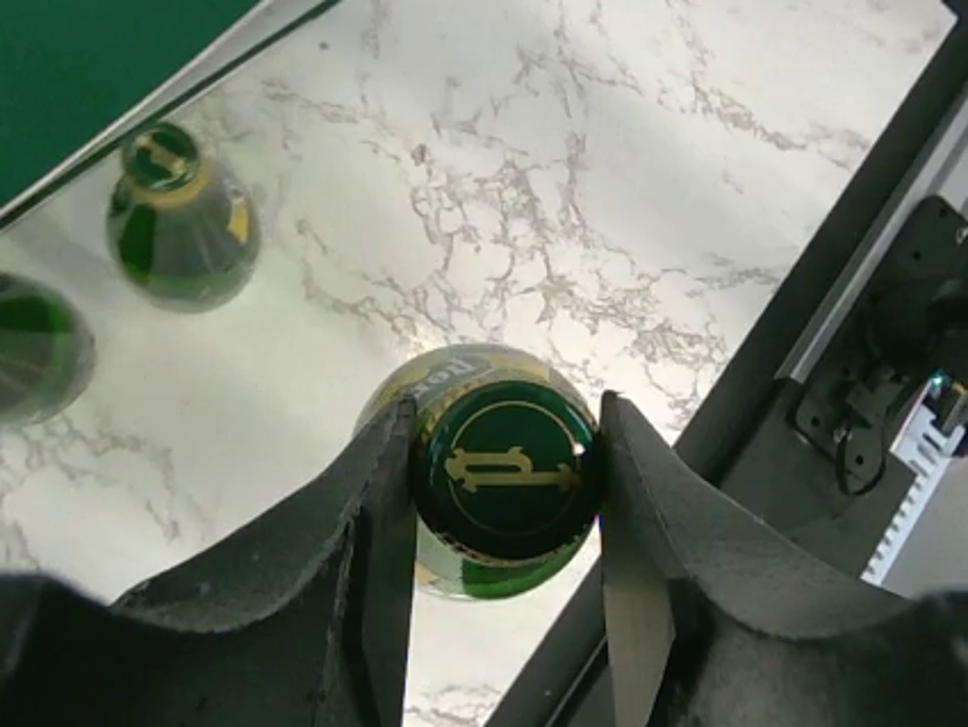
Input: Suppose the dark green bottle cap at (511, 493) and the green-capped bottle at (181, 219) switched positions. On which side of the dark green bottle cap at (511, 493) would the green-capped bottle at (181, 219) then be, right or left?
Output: right
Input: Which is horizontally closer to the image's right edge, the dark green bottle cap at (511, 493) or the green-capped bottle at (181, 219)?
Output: the dark green bottle cap
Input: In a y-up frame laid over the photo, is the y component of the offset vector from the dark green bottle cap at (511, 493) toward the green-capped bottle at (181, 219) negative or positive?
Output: positive
